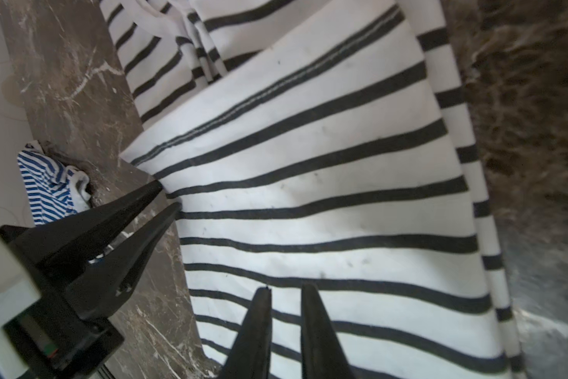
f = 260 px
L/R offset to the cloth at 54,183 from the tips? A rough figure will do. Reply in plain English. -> The TCP must translate sideways to align with the cloth at 54,183, by 29 centimeters left.
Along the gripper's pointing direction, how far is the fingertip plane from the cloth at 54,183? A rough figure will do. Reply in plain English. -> The gripper's remaining advance to be level with the cloth at 54,183 is 21 centimeters.
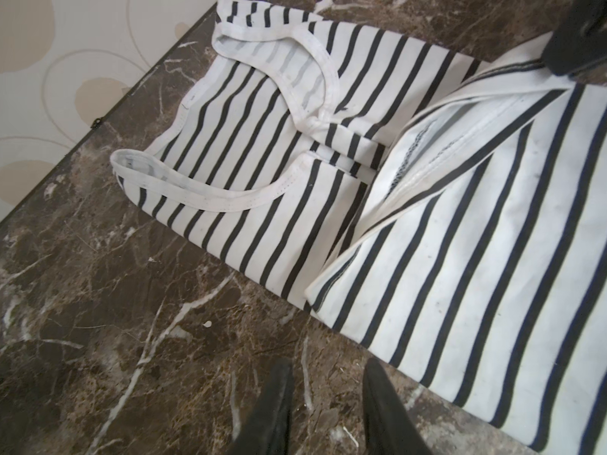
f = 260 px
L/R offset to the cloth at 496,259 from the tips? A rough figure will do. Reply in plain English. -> The TCP must translate sideways to align with the cloth at 496,259, by 10 centimeters right.
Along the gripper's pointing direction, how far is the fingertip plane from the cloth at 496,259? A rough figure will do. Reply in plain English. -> The gripper's remaining advance to be level with the cloth at 496,259 is 7 centimeters.
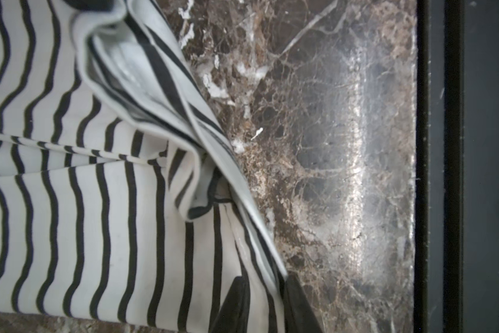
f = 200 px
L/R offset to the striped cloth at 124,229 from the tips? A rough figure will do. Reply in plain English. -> The TCP must translate sideways to align with the striped cloth, by 9 centimeters left.
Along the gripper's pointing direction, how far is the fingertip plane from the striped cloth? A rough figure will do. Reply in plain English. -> The gripper's remaining advance to be level with the striped cloth is 3 centimeters.
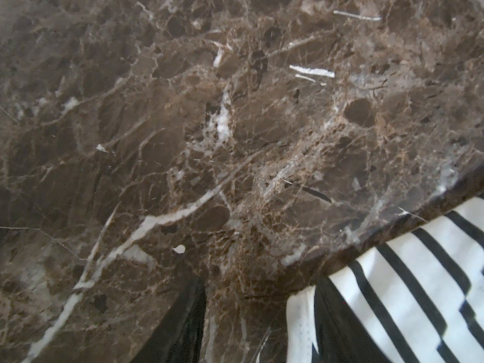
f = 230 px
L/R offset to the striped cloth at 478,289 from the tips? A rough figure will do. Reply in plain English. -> The TCP must translate sideways to align with the striped cloth, by 11 centimeters right.
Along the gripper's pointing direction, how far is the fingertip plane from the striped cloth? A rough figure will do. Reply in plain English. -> The gripper's remaining advance to be level with the striped cloth is 1 centimeter.
